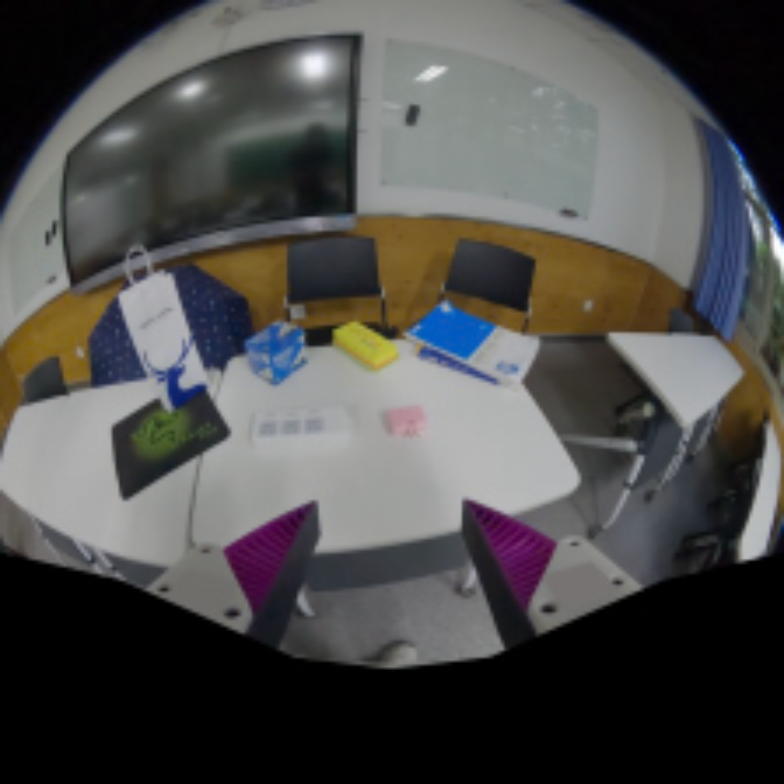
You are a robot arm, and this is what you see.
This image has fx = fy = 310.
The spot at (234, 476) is 0.0 centimetres above the tabletop.
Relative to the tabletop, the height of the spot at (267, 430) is 3.0 centimetres.
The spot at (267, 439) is 2.7 centimetres above the tabletop.
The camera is 44.4 centimetres above the tabletop.
